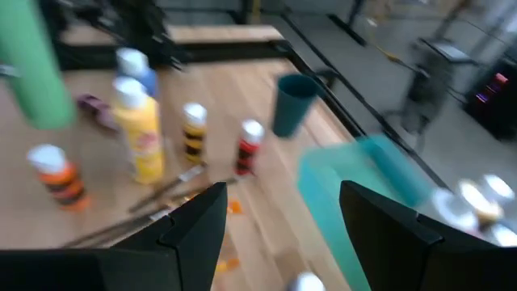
Prompt: Moving straight from the camera at a steady speed, which of the small blue bottle seen at (132, 59) or the dark cup would be reached later?
Response: the dark cup

Prompt: If a portrait-mode effect kept the foreground crisp and blurred the background, which of the small blue bottle seen at (132, 59) or the dark cup would end up sharper?
Response: the small blue bottle

Prompt: In a 1x2 grid whose cells are indexed by decreasing x, which cell contains the small blue bottle seen at (132, 59), column 0 or column 1?
Response: column 1

Prompt: Pushing it away from the image centre, which direction does the small blue bottle seen at (132, 59) go: left or right?
Response: left

